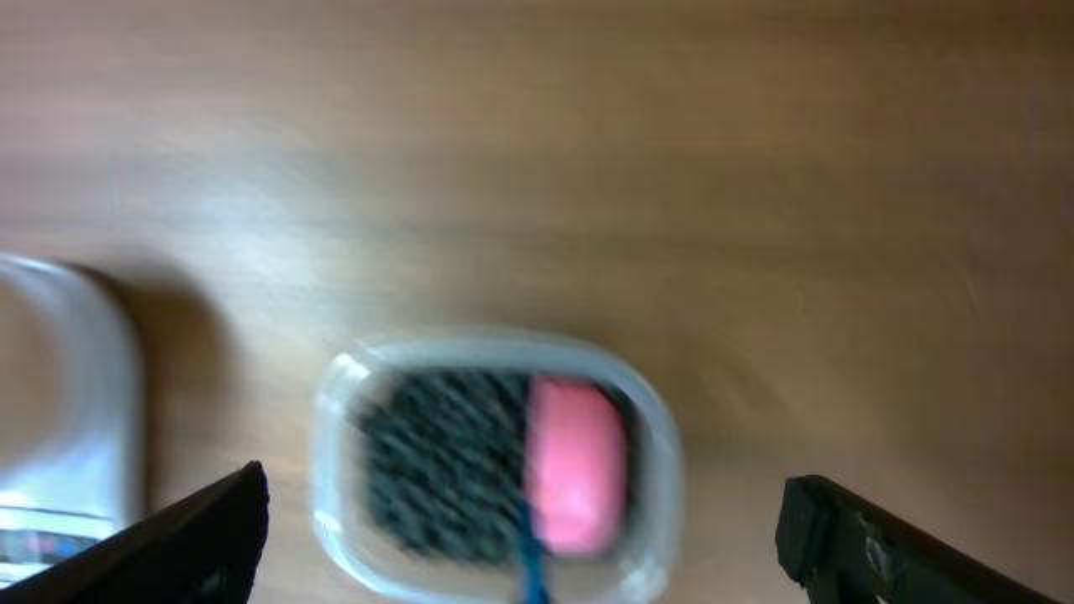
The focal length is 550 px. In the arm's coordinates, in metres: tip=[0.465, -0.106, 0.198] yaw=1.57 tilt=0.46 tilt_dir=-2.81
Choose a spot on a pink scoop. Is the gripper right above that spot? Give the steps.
Pink scoop: pixel (576, 443)
Going straight down, the gripper lands at: (585, 385)
Gap right in the picture ≈ -0.003 m
Gap up in the picture ≈ -0.021 m
Picture right, in the arm's axes = (cos(yaw), sin(yaw)) = (cos(1.57), sin(1.57)) = (0.001, 1.000)
Picture up, in the arm's axes = (-sin(yaw), cos(yaw)) = (-1.000, 0.001)
Move = gap right × picture right + gap up × picture up = -0.003 × (0.001, 1.000) + (-0.021) × (-1.000, 0.001) = (0.021, -0.003) m
Goal = tip + move = (0.465, -0.106) + (0.021, -0.003) = (0.486, -0.109) m
Length of the move = √(0.021² + (-0.003)²) = 0.021 m
Lined up (within 0.02 m)? 0.021 ≥ 0.02, so no
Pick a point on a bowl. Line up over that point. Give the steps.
Bowl: pixel (625, 579)
Going straight down, the gripper lands at: (585, 385)
Gap right in the picture ≈ 0.017 m
Gap up in the picture ≈ -0.082 m
Picture right, in the arm's axes = (cos(yaw), sin(yaw)) = (cos(1.57), sin(1.57)) = (0.001, 1.000)
Picture up, in the arm's axes = (-sin(yaw), cos(yaw)) = (-1.000, 0.001)
Move = gap right × picture right + gap up × picture up = 0.017 × (0.001, 1.000) + (-0.082) × (-1.000, 0.001) = (0.082, 0.017) m
Goal = tip + move = (0.465, -0.106) + (0.082, 0.017) = (0.547, -0.089) m
Length of the move = √(0.082² + 0.017²) = 0.084 m
Lined up before the move (within 0.02 m)? 0.084 ≥ 0.02, so no
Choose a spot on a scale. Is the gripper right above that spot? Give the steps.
Scale: pixel (72, 421)
Going straight down, the gripper lands at: (585, 385)
Gap right in the picture ≈ -0.305 m
Gap up in the picture ≈ -0.037 m
Picture right, in the arm's axes = (cos(yaw), sin(yaw)) = (cos(1.57), sin(1.57)) = (0.001, 1.000)
Picture up, in the arm's axes = (-sin(yaw), cos(yaw)) = (-1.000, 0.001)
Move = gap right × picture right + gap up × picture up = -0.305 × (0.001, 1.000) + (-0.037) × (-1.000, 0.001) = (0.037, -0.305) m
Goal = tip + move = (0.465, -0.106) + (0.037, -0.305) = (0.502, -0.411) m
Length of the move = √(0.037² + (-0.305)²) = 0.307 m
Lined up (within 0.02 m)? 0.307 ≥ 0.02, so no
